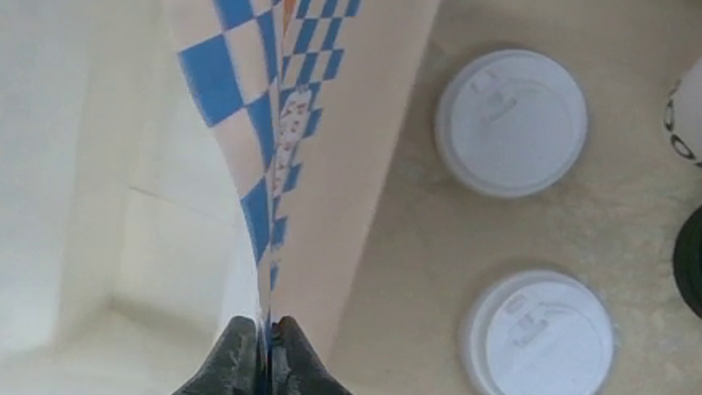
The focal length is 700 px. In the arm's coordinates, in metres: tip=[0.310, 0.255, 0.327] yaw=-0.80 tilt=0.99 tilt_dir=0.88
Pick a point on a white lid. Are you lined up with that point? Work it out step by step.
White lid: at (511, 110)
Spot straight below the gripper: (346, 325)
Offset right in the image ~ 0.103 m
Offset up in the image ~ 0.129 m
Image right, in the arm's axes = (cos(yaw), sin(yaw)) = (cos(-0.80), sin(-0.80)) = (0.697, -0.717)
Image up, in the arm's axes = (-sin(yaw), cos(yaw)) = (0.717, 0.697)
Move = offset right * image right + offset up * image up = 0.103 * (0.697, -0.717) + 0.129 * (0.717, 0.697) = (0.164, 0.016) m
Goal = tip + move = (0.310, 0.255) + (0.164, 0.016) = (0.474, 0.271) m
Length of the move = sqrt(0.164**2 + 0.016**2) = 0.165 m
Lined up (within 0.02 m)? 0.165 >= 0.02, so no
